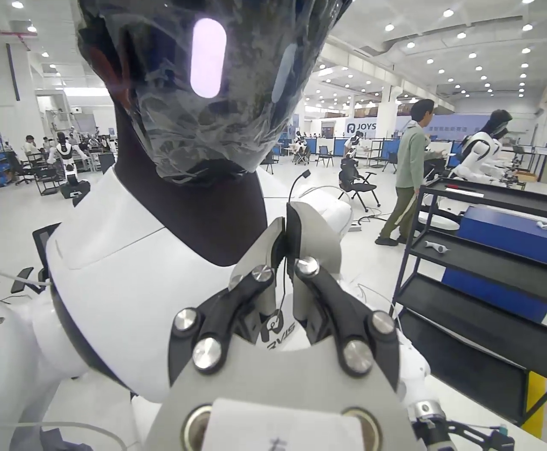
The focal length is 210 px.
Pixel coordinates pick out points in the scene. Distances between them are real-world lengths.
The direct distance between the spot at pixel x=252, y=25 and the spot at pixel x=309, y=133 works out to 6.196 metres.
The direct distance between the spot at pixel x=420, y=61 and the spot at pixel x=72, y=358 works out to 7.699 metres.
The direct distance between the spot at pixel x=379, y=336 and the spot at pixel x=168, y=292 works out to 0.172 metres.
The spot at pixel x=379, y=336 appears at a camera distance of 0.065 metres.
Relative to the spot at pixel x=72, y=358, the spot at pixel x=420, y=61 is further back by 4.889 metres.
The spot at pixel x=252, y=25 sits 0.095 metres from the camera.
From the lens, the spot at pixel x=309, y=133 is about 5.750 metres away.
